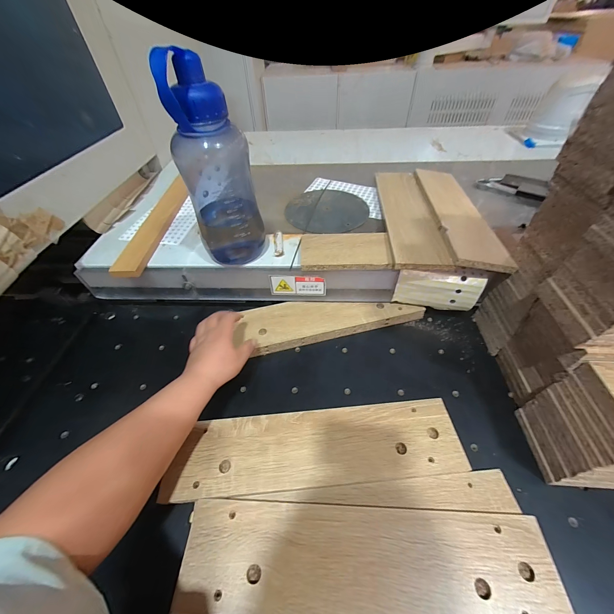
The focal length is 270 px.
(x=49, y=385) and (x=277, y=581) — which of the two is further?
(x=49, y=385)

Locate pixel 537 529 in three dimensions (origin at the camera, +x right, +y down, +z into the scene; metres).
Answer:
(0.246, 0.237, 0.286)

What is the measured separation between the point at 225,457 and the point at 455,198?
0.604 meters

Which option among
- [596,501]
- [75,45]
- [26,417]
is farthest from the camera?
[75,45]

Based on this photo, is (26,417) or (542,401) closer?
(542,401)

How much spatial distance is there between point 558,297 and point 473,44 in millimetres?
2554

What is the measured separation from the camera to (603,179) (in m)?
0.270

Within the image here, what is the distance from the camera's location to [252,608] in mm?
257

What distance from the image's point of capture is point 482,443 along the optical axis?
14.44 inches

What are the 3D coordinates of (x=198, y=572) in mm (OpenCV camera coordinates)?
(-112, 273, 276)

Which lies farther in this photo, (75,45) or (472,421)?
(75,45)

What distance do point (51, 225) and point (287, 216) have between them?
40.9cm

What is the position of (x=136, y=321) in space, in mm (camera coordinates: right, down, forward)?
(-345, 29, 544)

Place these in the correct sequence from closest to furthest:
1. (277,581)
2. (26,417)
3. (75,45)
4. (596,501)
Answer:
(277,581)
(596,501)
(26,417)
(75,45)

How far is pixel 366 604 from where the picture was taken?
0.834 feet

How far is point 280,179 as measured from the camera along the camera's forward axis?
0.674 metres

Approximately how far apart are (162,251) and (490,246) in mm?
574

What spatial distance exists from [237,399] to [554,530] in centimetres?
41.9

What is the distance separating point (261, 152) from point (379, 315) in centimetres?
62.4

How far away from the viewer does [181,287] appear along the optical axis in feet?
1.661

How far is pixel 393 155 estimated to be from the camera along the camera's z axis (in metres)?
0.749

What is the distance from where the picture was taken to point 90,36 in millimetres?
530

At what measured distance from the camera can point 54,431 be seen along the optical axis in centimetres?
40.7
